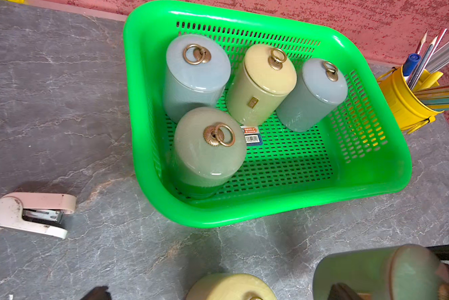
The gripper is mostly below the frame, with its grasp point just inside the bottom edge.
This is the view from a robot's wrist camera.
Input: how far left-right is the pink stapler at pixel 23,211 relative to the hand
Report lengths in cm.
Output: Left by 19.5 centimeters.
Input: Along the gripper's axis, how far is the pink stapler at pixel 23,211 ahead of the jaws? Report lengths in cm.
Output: 12.1 centimeters.
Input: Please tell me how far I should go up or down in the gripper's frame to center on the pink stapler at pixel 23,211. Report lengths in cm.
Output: Down by 5.1 centimeters.
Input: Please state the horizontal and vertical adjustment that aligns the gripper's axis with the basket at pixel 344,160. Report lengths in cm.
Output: Right by 22.0 centimeters; down by 8.3 centimeters.
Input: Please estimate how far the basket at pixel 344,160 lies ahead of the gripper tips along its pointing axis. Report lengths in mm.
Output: 298 millimeters.
